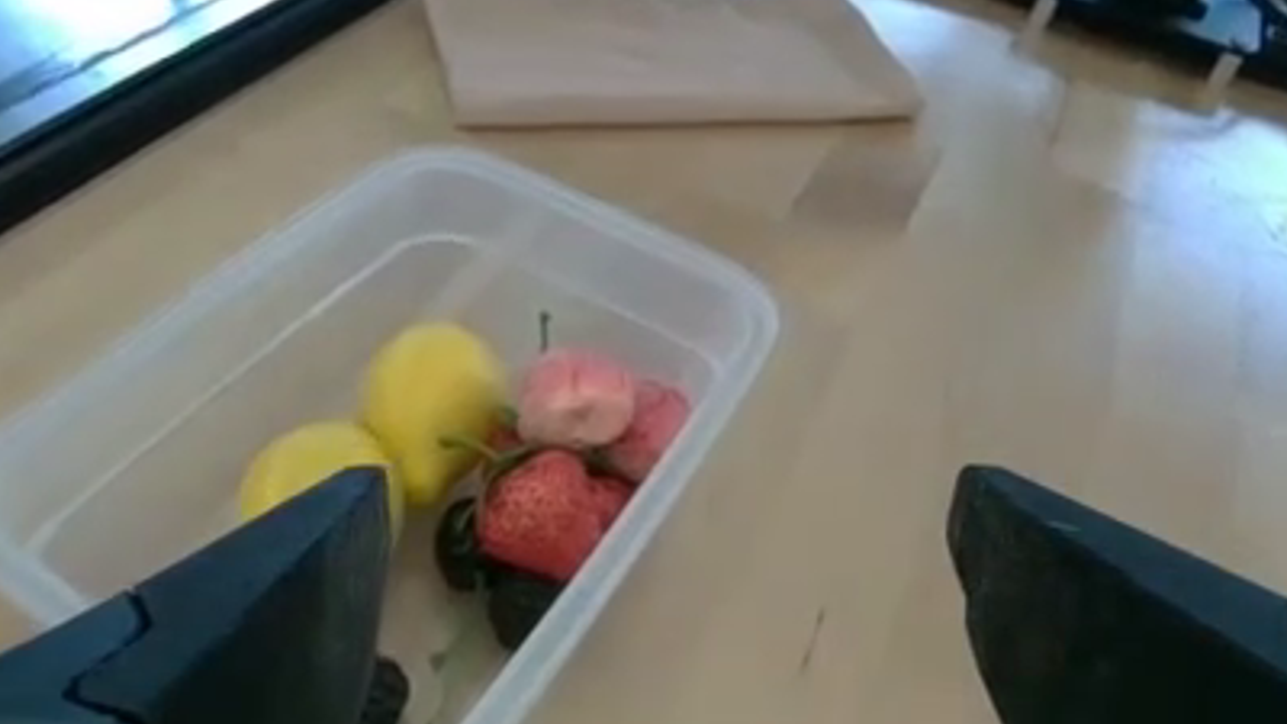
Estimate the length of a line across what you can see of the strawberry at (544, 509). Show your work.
Actual span ≈ 3.2 cm
Edges: (516, 567), (572, 455)
Span in pixels = √((572 − 516)² + (567 − 455)²) = 125 px
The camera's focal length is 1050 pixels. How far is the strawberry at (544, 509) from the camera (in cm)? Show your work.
Distance = focal length × actual span / span in pixels = 1050 × 3.2 / 125 = 26.9 cm
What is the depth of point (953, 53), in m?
0.58
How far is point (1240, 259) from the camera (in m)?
0.47
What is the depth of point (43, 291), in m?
0.36
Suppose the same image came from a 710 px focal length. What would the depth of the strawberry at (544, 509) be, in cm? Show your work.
Distance = focal length × actual span / span in pixels = 710 × 3.2 / 125 = 18.2 cm
